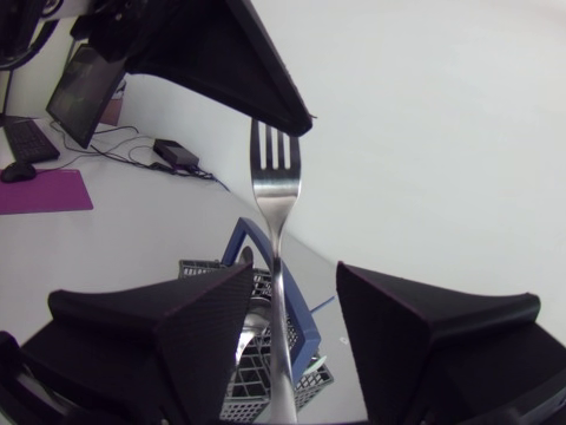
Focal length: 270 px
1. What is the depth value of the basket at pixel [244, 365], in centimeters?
24.4 cm
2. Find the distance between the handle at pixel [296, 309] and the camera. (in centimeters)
21.7 cm
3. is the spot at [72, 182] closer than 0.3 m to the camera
no
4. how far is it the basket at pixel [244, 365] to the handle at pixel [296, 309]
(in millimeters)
95 mm
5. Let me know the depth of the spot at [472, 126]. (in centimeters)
55.0 cm
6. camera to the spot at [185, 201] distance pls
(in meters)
0.812 m
